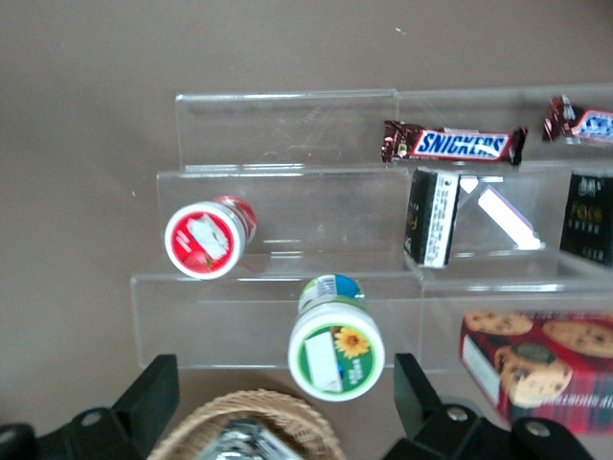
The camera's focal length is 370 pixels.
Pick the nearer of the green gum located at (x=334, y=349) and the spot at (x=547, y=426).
spot at (x=547, y=426)
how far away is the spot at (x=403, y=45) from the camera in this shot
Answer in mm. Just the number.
393
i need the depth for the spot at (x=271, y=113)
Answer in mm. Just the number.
408
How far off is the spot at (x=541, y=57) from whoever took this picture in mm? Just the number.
392
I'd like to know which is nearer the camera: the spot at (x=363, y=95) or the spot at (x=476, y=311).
spot at (x=476, y=311)
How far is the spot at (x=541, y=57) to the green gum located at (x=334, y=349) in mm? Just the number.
390
